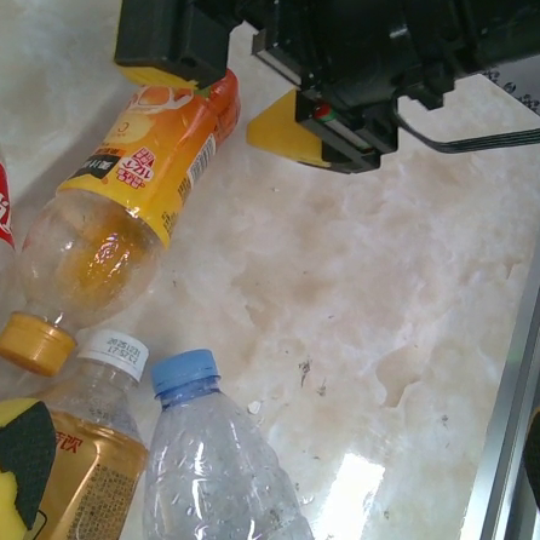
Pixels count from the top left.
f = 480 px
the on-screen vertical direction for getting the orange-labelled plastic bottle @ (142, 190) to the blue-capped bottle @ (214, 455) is down
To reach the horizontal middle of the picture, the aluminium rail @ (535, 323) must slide left.
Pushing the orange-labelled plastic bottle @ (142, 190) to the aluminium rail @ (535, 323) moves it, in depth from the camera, farther
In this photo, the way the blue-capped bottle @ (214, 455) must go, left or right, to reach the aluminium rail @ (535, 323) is right.
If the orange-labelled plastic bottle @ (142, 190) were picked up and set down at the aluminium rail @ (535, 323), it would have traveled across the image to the right.
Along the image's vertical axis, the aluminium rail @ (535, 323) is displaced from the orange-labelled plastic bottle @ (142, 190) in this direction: down.
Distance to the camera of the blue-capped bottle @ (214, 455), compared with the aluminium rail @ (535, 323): closer.
